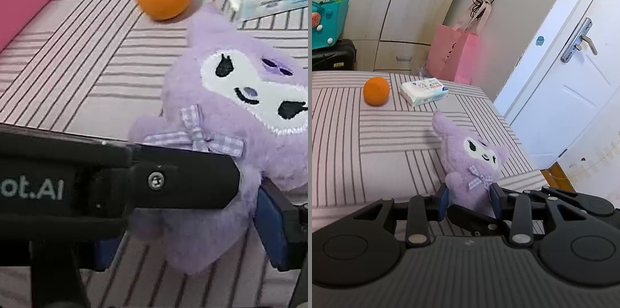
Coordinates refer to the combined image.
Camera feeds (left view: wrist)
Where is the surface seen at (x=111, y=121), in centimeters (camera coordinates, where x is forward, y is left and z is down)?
(24.6, 2.4, -1.8)

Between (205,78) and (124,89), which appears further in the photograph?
(124,89)

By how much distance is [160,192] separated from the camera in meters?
0.105

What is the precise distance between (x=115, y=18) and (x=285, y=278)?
249 millimetres

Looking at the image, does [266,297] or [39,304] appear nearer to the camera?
[39,304]

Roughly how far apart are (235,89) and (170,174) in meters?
0.056

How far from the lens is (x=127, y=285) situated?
0.173m

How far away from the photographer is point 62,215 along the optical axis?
0.247ft

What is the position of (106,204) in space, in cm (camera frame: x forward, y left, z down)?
(7.8, 0.9, 0.9)

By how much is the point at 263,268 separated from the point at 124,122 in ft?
0.387

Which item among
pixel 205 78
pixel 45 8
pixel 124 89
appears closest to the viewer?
pixel 205 78

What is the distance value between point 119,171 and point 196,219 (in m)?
0.065

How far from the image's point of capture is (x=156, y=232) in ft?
0.479

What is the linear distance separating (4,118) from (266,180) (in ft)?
0.634

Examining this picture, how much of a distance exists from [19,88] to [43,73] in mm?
21

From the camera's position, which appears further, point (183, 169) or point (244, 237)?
point (244, 237)

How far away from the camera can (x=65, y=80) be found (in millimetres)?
286

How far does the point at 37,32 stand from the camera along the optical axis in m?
0.352

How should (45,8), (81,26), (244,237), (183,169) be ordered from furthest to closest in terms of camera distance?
(45,8) > (81,26) > (244,237) > (183,169)

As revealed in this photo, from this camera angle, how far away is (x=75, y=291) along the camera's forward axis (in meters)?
0.067

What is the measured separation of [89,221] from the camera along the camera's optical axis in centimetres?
7.6

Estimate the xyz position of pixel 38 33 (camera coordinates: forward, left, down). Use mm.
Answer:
(349, 101, -101)

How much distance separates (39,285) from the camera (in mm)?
69
